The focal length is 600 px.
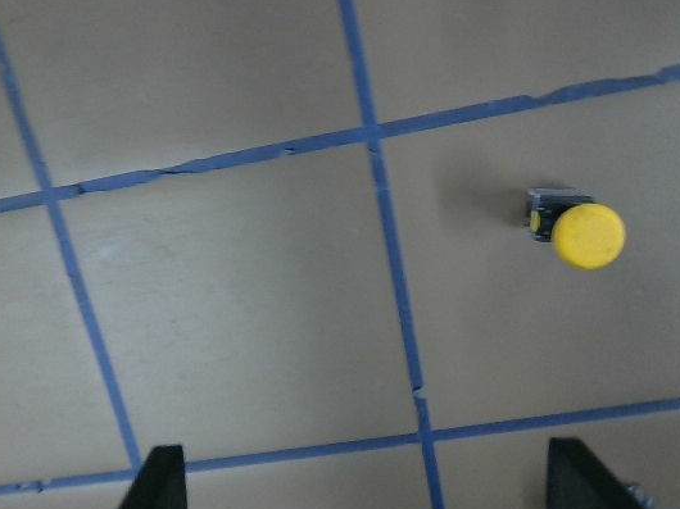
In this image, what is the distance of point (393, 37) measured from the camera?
0.386 m

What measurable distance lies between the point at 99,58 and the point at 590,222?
33.1cm

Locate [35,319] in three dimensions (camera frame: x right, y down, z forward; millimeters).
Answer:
(-238, 51, 460)

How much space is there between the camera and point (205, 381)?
46.9 centimetres

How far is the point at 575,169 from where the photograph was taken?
40.7 cm

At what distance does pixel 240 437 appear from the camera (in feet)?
1.585

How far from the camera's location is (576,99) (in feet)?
1.289

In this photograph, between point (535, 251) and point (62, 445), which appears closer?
point (535, 251)

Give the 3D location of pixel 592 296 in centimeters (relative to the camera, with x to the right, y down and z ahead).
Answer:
(18.0, 3.0, 43.4)

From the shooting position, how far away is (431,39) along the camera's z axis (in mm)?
385

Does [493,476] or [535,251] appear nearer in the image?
[535,251]

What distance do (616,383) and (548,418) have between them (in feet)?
0.183

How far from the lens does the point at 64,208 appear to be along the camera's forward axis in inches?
16.97

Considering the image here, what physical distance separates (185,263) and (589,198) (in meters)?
0.287

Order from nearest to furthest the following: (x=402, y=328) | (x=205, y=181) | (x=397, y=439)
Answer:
1. (x=205, y=181)
2. (x=402, y=328)
3. (x=397, y=439)

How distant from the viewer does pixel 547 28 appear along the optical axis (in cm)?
38.0

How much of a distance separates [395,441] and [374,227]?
176mm

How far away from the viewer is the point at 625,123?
0.396 m

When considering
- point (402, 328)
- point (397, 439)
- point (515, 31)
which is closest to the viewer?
point (515, 31)

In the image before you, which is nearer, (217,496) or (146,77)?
(146,77)

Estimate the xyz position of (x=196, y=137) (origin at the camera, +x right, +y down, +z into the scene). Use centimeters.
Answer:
(-10.0, -8.1, 41.1)

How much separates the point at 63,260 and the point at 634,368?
43.3 centimetres

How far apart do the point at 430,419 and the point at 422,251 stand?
0.450 feet
